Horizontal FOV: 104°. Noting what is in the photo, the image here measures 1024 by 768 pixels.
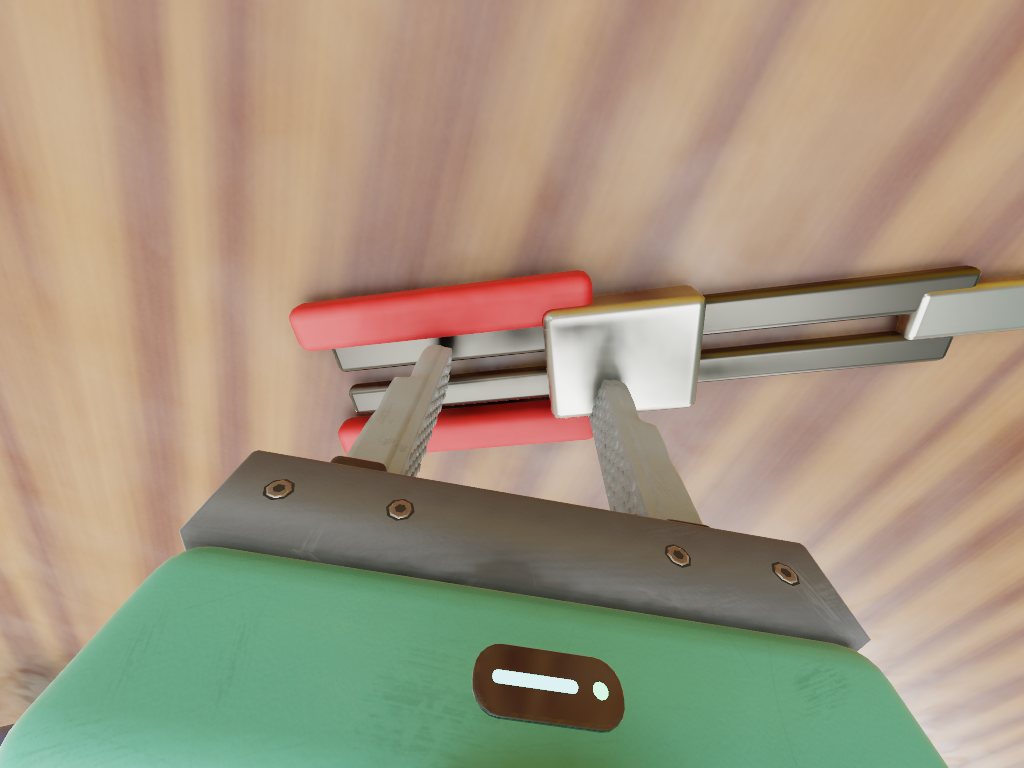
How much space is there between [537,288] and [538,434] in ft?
0.216

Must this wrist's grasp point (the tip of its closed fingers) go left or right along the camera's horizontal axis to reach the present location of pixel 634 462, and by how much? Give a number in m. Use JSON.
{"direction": "right", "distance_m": 0.031}

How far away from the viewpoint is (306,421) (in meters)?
0.197

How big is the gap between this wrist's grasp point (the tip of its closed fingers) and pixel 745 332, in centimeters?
9.5

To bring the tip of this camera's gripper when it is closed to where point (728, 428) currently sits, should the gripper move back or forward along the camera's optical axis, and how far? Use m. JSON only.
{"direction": "forward", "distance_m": 0.026}

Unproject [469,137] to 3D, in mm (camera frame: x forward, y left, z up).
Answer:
(136, 14, 83)

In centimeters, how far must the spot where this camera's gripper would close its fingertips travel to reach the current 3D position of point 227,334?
13.1

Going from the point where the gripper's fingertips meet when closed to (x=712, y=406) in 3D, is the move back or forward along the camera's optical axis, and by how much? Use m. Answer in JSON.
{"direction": "forward", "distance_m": 0.020}

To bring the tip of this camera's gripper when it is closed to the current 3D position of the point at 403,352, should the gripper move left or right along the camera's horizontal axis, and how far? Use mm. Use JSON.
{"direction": "left", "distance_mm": 50}

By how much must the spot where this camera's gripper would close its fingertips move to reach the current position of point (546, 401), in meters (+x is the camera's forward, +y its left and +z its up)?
(0.016, -0.011, -0.008)

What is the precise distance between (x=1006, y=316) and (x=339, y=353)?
0.259 m

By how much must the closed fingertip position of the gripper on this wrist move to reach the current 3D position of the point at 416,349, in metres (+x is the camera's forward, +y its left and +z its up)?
(0.002, 0.044, 0.014)

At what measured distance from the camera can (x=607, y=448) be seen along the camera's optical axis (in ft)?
0.449

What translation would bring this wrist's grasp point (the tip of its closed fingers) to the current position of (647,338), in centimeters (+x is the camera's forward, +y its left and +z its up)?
(-1.4, -4.6, 1.7)

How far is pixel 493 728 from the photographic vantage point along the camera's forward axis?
0.148 feet

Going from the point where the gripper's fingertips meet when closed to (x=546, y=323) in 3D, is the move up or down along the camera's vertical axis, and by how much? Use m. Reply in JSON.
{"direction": "up", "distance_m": 0.022}

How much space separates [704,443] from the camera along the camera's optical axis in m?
0.195

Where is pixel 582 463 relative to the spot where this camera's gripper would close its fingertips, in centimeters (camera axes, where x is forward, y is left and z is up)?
(4.0, -3.1, -4.1)

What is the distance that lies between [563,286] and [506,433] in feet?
0.229

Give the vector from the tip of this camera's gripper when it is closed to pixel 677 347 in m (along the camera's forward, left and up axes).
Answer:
(-0.013, -0.058, 0.014)
